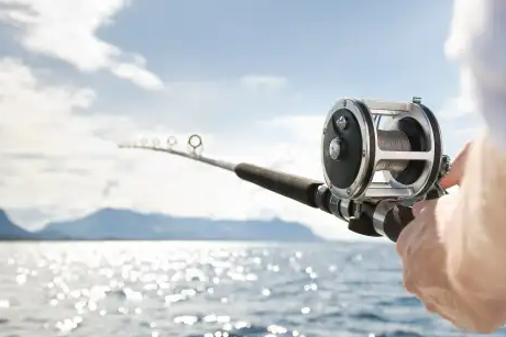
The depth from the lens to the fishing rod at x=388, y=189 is 0.828 m.
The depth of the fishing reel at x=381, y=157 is 0.808 m.
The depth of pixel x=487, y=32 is 0.452 m.
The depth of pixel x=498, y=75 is 0.446 m.
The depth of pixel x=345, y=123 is 0.825 m.
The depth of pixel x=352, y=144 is 0.813 m.
